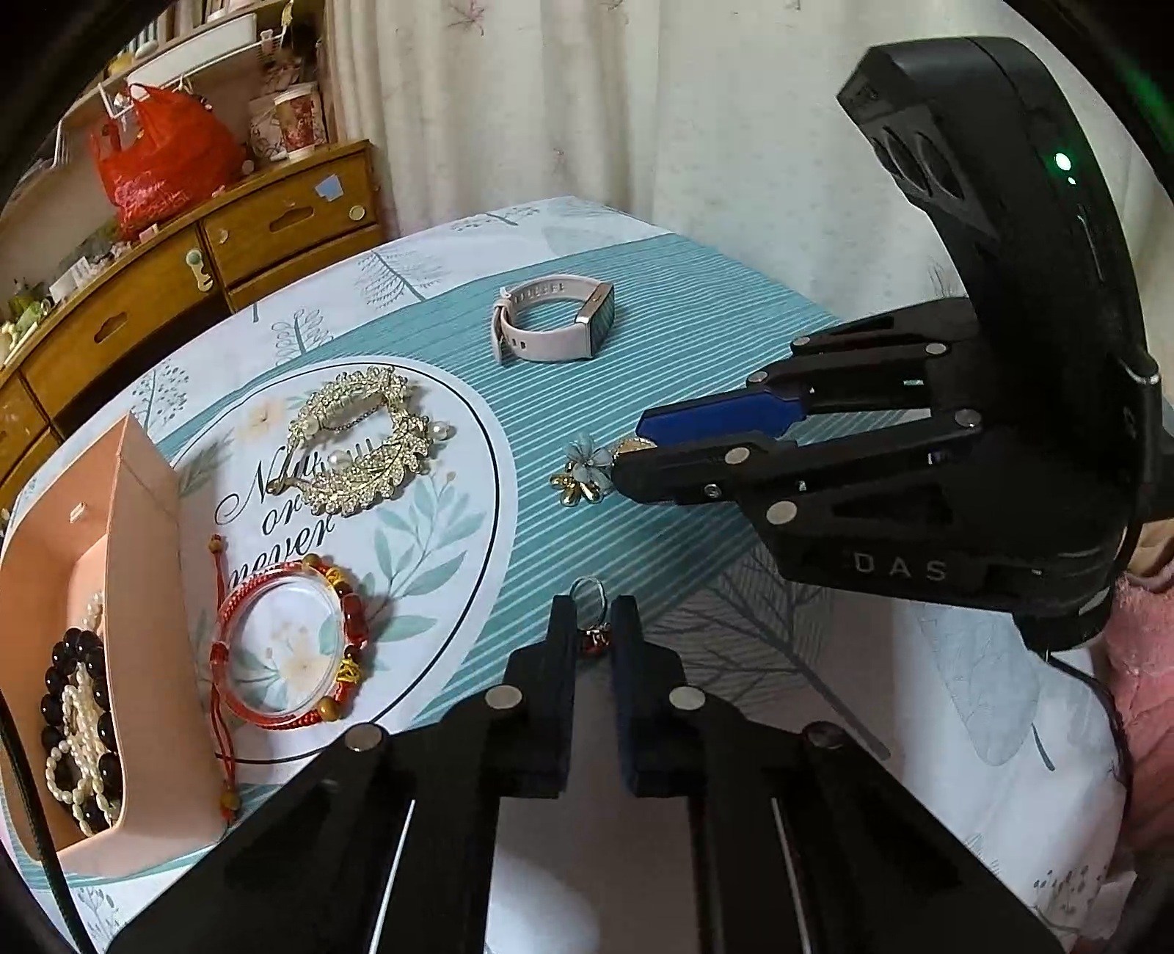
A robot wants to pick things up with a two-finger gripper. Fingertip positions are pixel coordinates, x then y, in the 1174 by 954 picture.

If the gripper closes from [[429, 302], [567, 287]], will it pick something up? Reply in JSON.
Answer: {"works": false, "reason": "slips"}

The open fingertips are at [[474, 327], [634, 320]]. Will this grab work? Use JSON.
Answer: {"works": true}

